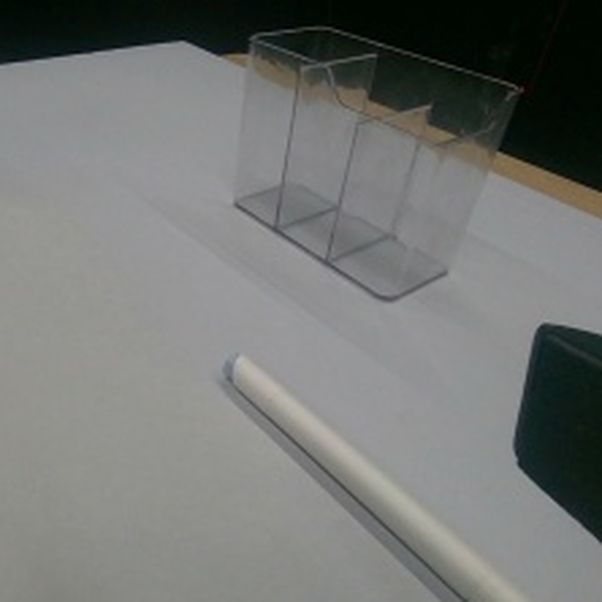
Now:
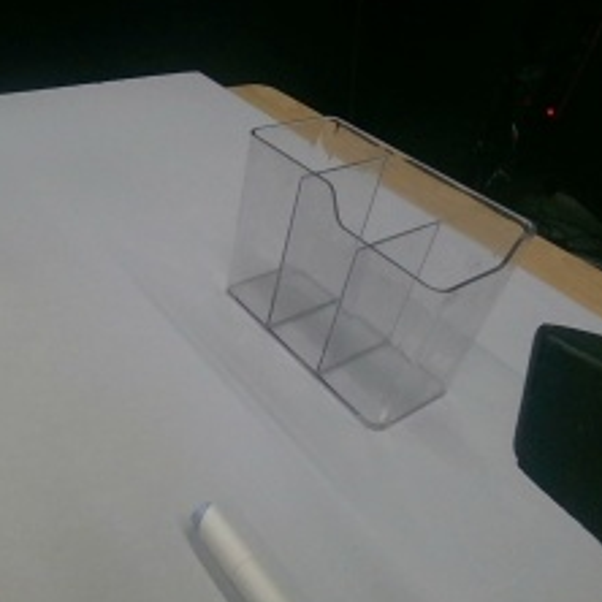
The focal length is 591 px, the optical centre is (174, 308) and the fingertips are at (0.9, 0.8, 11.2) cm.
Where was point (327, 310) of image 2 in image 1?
[328, 215]
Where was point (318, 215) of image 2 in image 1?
[318, 107]
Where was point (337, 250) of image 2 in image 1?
[337, 137]
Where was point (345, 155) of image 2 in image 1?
[339, 53]
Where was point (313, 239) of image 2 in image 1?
[313, 140]
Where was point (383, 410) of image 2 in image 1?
[392, 286]
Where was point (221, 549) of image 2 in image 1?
[253, 387]
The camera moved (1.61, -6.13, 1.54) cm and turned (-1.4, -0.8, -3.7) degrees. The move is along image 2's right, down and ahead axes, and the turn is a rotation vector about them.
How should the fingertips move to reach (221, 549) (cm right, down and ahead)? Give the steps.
In image 1: (253, 387)
Lens distortion: small
With the camera's turn undone = (253, 387) rotated by (1.4, 0.8, 3.7) degrees = (256, 378)
Disparity in y = 378 − 549 = -171 px
Pixels from centre = 378 − 308 = 70 px
Depth = (focal length × move down − pixels from centre × move ahead) / disparity = (591 × (-6.13) − 70 × 1.54) / (-171) = (-3622.83 − 107.8) / (-171) = -3730.63 / (-171) = 21.8 cm
Right of the camera = (x − centre x) × depth / focal length = (221 − 174) × 21.8 / 591 = 1.7 cm
Down from the camera = (y − centre y) × depth / focal length = (549 − 308) × 21.8 / 591 = 8.9 cm
Offset = (right, down, depth) − fingertips = (1.7, 8.9, 21.8) − (0.9, 0.8, 11.2) = (0.8, 8.1, 10.6) cm
Would the fingertips close on that exact spot? no
